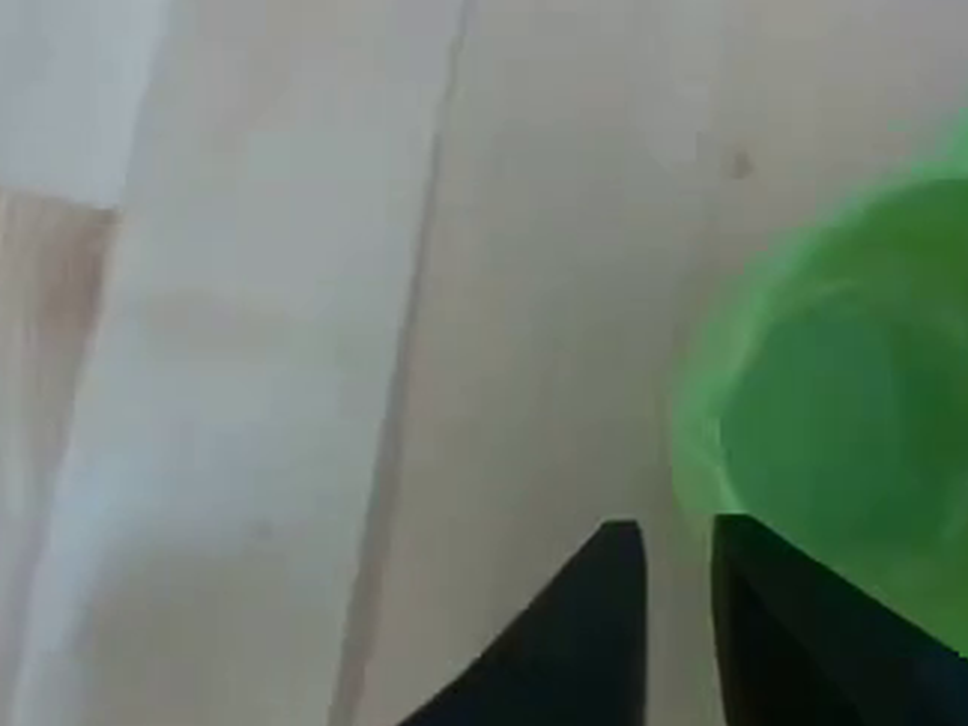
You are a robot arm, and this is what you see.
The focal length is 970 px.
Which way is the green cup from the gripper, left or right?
right
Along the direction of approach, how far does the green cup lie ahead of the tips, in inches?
1.9 inches
